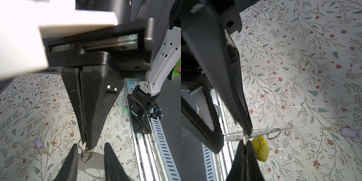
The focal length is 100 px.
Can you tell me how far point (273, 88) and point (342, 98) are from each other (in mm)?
223

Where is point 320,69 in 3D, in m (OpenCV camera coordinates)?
(0.174, -0.072, 0.432)

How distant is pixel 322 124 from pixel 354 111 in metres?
0.099

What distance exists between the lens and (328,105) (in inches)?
15.57

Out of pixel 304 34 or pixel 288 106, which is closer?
pixel 288 106

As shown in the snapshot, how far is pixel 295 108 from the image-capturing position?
397mm

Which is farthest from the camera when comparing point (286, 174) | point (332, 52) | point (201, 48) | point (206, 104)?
point (332, 52)

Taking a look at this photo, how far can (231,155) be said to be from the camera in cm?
36.2

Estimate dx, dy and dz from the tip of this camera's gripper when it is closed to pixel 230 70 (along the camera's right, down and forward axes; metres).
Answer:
(-0.002, -0.061, -0.034)

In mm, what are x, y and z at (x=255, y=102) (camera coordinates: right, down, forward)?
(-68, 47, 409)

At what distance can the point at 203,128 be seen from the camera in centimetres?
6.6

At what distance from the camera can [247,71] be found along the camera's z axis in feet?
1.480

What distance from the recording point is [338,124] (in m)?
0.380

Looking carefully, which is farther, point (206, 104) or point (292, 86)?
point (292, 86)

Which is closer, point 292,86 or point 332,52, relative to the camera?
point 292,86

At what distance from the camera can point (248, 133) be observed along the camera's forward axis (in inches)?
3.02

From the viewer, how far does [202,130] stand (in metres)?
0.065

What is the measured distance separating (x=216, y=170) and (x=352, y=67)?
23.41 inches

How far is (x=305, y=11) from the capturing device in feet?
1.685

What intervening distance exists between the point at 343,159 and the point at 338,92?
0.608 feet

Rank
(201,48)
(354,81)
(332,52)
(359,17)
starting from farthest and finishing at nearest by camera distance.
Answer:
1. (359,17)
2. (332,52)
3. (354,81)
4. (201,48)

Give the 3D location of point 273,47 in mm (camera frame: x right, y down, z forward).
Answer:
(7, -184, 475)

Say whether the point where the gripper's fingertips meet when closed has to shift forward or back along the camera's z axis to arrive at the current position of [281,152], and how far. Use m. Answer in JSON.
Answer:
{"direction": "forward", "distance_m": 0.267}

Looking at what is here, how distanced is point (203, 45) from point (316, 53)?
466 mm

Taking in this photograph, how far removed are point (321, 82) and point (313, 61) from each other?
0.085 m

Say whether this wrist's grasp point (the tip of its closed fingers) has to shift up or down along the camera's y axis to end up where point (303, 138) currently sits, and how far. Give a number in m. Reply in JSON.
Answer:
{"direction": "down", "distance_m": 0.096}

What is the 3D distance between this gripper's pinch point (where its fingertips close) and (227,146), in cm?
35.0
